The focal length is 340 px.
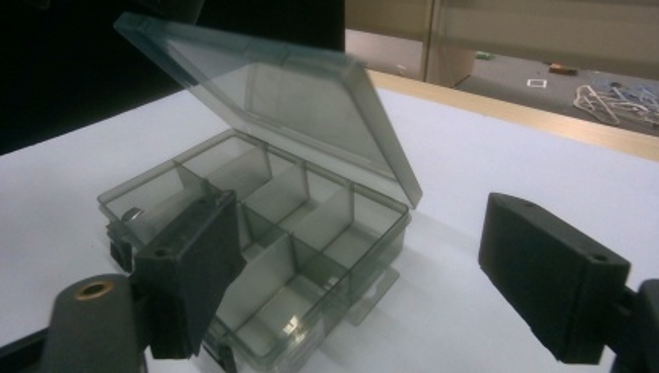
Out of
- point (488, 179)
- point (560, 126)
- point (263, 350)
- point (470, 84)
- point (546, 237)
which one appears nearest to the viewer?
point (546, 237)

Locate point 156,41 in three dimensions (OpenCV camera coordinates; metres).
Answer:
(-0.098, -0.082, 0.190)

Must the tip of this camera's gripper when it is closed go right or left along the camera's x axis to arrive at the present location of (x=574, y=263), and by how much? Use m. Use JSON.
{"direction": "right", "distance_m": 0.041}

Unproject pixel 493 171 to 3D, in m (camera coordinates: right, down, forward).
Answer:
(0.152, -0.014, 0.312)

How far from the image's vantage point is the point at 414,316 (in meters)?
0.206

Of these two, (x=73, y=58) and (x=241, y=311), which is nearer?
(x=241, y=311)

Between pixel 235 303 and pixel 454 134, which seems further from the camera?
pixel 454 134

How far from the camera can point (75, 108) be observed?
0.671 meters

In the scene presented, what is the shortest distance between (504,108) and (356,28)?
1542 millimetres

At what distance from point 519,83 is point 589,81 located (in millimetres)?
381

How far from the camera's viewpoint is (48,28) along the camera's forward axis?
23.55 inches

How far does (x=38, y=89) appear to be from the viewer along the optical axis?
2.029 ft

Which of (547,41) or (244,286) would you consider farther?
(547,41)

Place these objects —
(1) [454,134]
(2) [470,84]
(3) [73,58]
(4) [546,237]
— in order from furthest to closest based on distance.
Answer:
1. (2) [470,84]
2. (3) [73,58]
3. (1) [454,134]
4. (4) [546,237]

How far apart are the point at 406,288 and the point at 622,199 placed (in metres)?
0.202

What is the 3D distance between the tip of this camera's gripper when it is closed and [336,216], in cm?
13.7

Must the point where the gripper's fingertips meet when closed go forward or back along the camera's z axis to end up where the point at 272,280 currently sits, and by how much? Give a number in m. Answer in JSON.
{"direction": "forward", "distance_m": 0.105}

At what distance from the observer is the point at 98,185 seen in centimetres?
33.5

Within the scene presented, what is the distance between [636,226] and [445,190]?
138 millimetres

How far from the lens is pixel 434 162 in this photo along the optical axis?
1.081 feet

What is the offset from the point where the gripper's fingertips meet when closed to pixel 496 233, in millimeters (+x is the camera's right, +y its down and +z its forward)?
(38, 7, -19)

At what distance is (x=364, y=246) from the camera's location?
25.1 centimetres

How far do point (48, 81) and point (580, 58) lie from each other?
164.8 cm

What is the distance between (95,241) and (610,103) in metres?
2.235

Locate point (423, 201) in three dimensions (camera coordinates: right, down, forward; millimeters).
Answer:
(80, 13, 287)

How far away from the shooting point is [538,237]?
0.078m

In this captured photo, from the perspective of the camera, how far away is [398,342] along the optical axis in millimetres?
194
